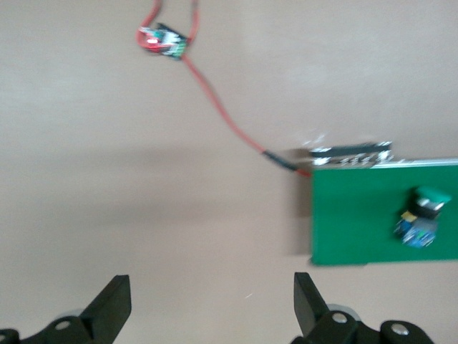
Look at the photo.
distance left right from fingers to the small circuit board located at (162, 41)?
8.9 centimetres left

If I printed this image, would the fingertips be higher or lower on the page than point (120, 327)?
higher

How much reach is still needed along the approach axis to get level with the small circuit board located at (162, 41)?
25.4 centimetres

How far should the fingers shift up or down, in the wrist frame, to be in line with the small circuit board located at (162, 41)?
23.4 centimetres up

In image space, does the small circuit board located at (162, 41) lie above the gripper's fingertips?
yes

